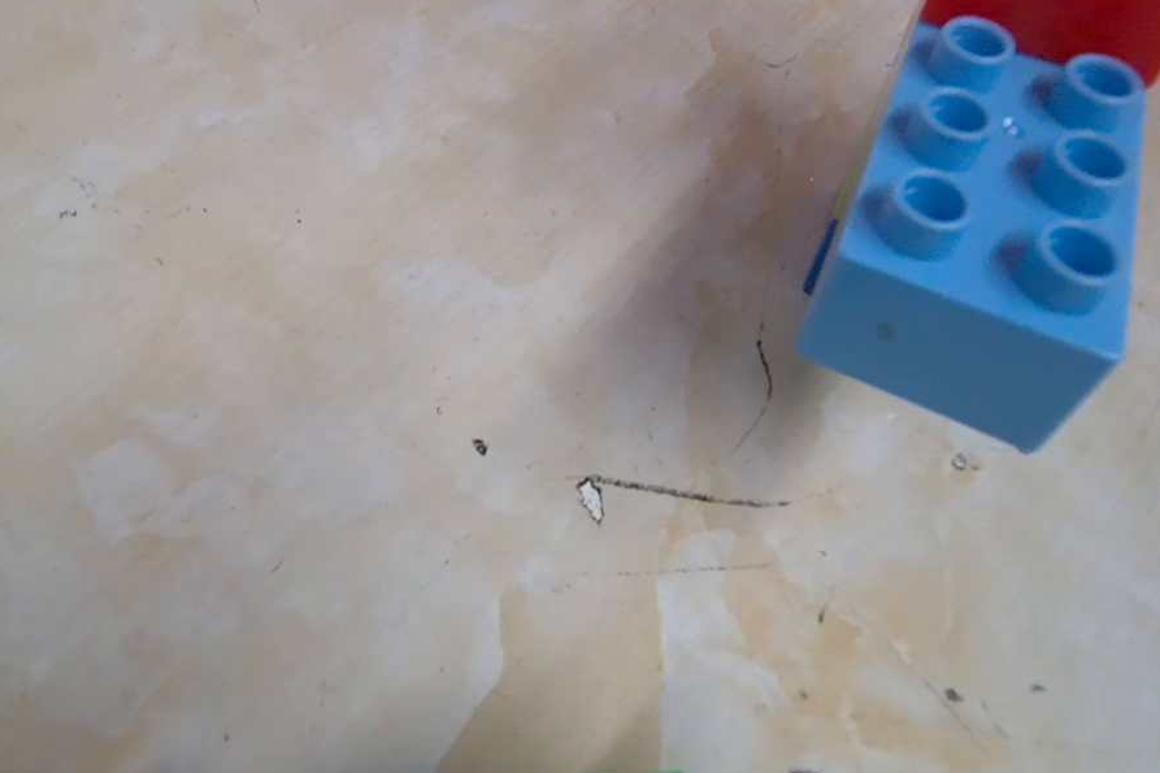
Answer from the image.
1. How long is the blue brick @ (973, 273) from one end to the other? In centimeters, please.
about 4.7cm
